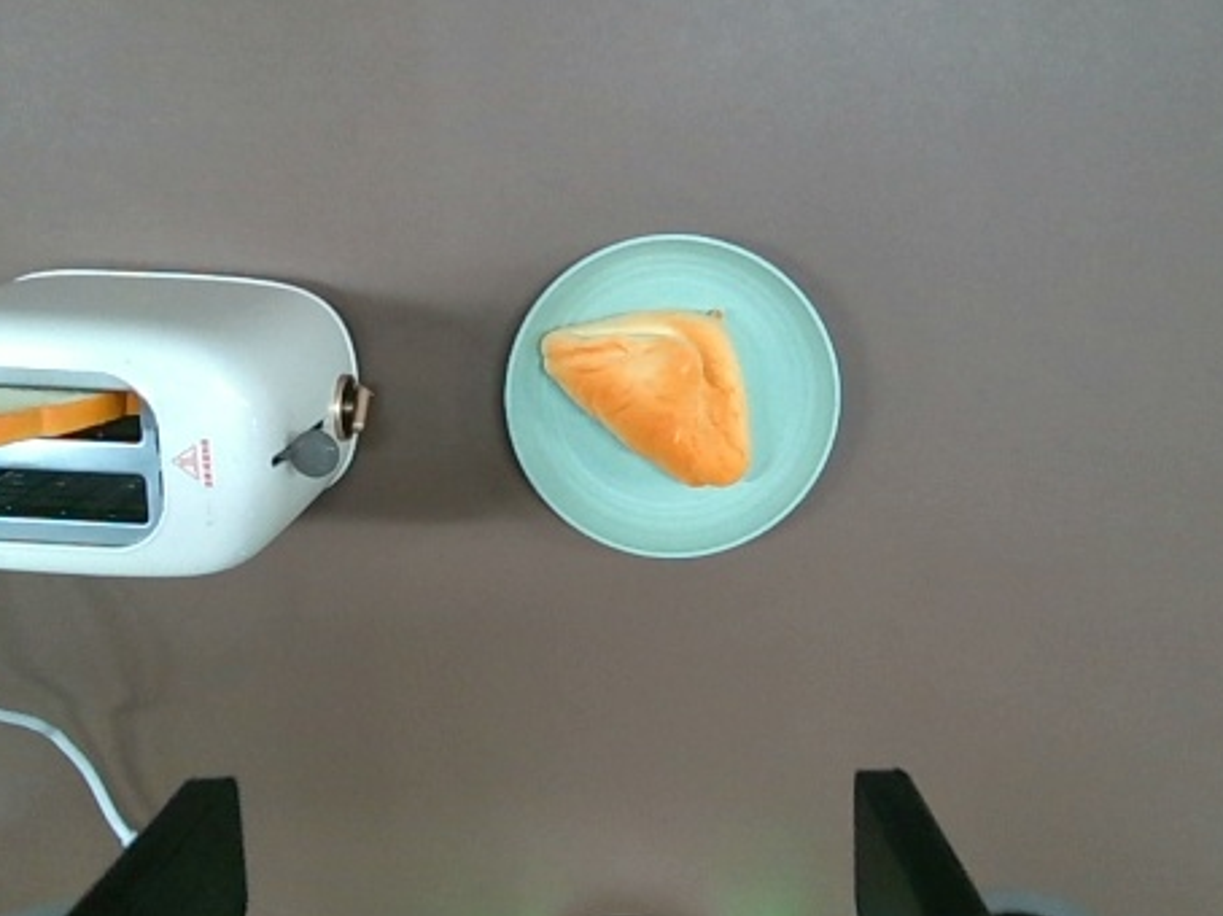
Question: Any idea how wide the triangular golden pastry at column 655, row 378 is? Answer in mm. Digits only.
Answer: 95

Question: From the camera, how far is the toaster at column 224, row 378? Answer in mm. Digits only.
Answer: 490

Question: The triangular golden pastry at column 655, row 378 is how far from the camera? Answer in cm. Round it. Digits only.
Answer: 59

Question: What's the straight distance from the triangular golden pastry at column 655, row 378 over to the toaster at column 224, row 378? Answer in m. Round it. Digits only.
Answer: 0.23

